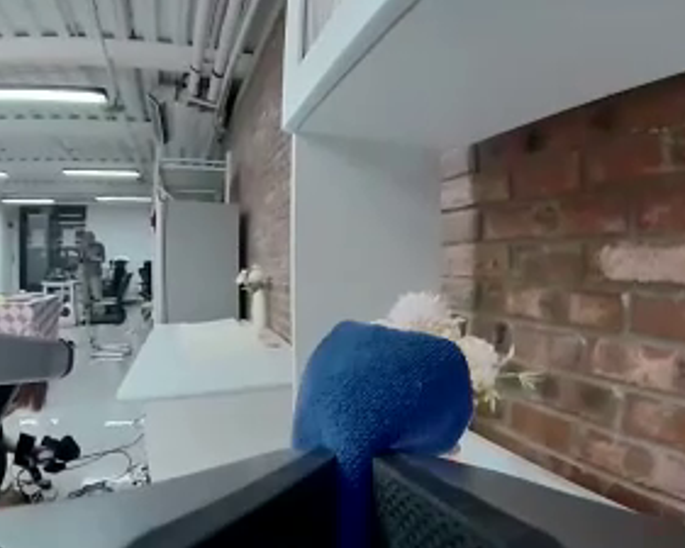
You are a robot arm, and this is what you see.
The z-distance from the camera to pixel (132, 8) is 2.11 meters.
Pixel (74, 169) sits 3.82 meters from the camera.
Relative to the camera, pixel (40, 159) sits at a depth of 3.74 meters.
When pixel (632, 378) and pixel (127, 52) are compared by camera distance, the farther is pixel (127, 52).
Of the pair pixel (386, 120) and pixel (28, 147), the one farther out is pixel (28, 147).
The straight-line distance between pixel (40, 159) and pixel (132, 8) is 2.78 meters.
